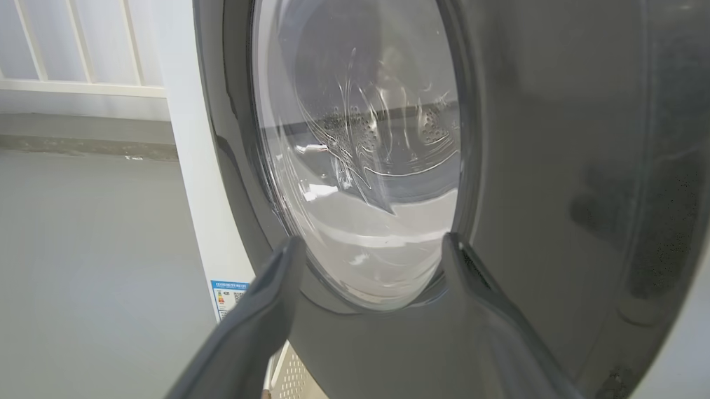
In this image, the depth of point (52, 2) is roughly 113.2 cm.
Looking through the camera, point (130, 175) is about 120.9 cm away.
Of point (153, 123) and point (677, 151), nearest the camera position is point (677, 151).
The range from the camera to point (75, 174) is 119.0 cm.
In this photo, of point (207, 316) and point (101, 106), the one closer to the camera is point (207, 316).
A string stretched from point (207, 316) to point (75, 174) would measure 86.2 cm.
